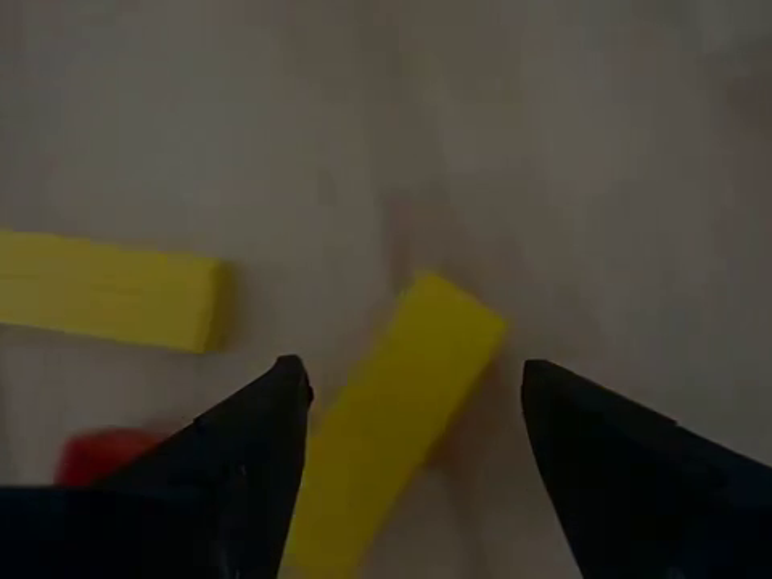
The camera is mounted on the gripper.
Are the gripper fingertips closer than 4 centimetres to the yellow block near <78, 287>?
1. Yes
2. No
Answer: 2. No
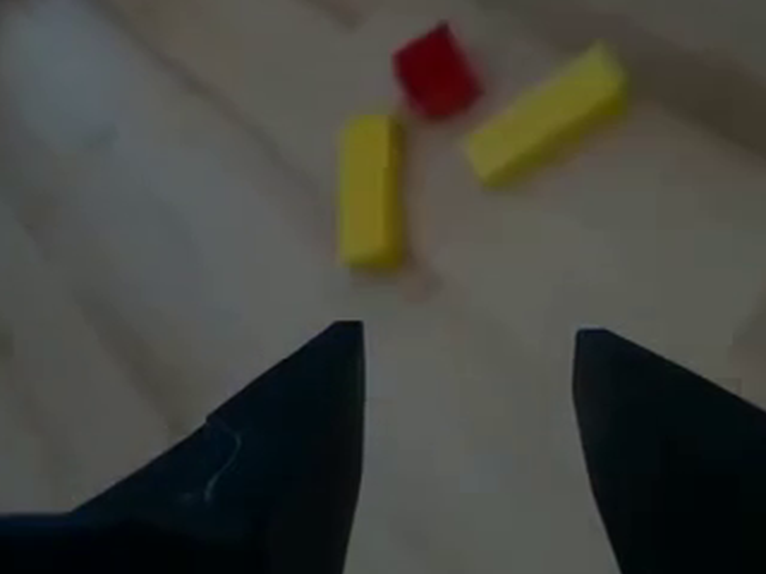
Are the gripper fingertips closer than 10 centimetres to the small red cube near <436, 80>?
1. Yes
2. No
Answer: 2. No
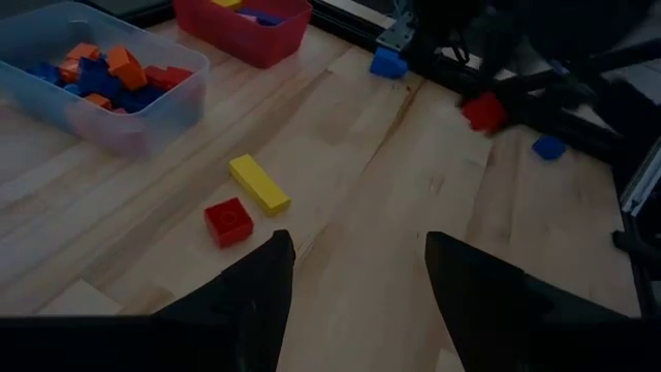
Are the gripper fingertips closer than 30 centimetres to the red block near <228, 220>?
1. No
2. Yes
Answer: 2. Yes
